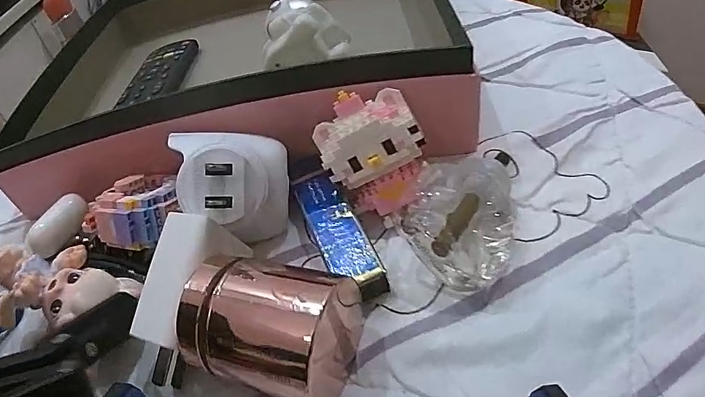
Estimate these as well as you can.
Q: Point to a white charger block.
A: (x=171, y=273)
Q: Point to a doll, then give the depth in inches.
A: (x=66, y=285), 6.6 inches
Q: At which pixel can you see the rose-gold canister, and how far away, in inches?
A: (x=275, y=332), 5.2 inches
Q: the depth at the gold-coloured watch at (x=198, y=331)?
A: The camera can't see the gold-coloured watch from here.
